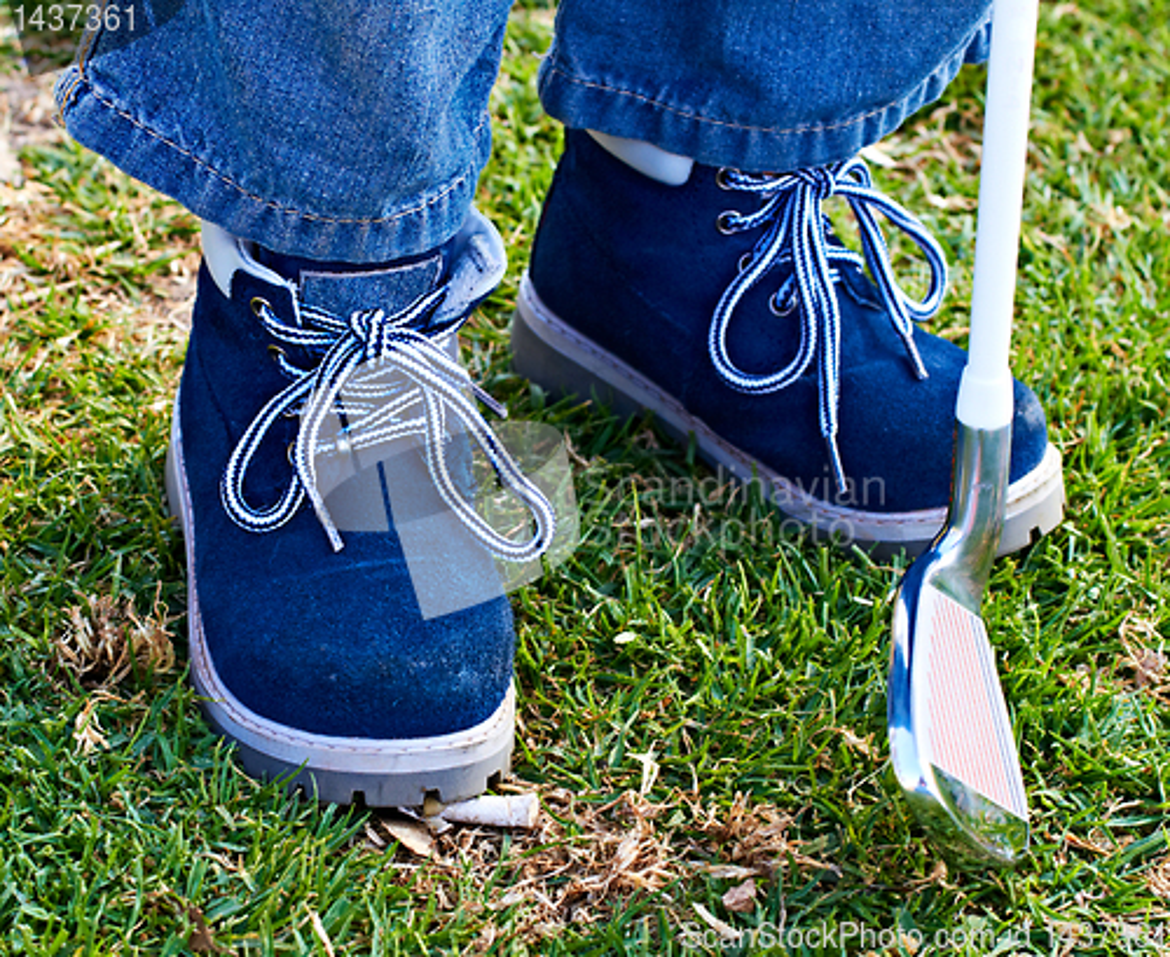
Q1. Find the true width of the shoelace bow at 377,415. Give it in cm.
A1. 8.6

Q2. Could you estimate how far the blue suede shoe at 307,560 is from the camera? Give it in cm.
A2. 52.9

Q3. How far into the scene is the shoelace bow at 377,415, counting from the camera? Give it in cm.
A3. 53.4

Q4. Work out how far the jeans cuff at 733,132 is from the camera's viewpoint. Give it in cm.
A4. 57.0

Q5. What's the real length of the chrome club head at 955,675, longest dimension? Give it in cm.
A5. 11.5

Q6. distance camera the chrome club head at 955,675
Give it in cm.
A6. 50.7

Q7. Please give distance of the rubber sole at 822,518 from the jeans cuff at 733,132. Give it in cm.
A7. 12.8

